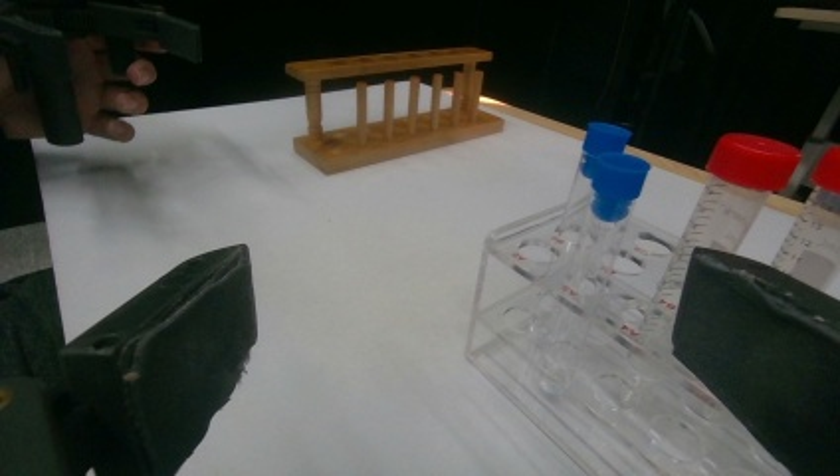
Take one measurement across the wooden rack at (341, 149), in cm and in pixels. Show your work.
True span ≈ 10.4 cm
Edge pixels: (389, 53), (400, 156)
Span in the image = √((400 − 389)² + (156 − 53)²) = 104 px
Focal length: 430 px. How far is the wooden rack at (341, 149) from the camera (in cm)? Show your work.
Distance = focal length × true span ÷ span in the image = 430 × 10.4 ÷ 104 = 43.0 cm
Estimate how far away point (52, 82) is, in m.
0.24
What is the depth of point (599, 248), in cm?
15.8
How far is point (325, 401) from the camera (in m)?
0.19
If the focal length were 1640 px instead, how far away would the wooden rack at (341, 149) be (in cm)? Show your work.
Distance = focal length × true span ÷ span in the image = 1640 × 10.4 ÷ 104 = 164.0 cm
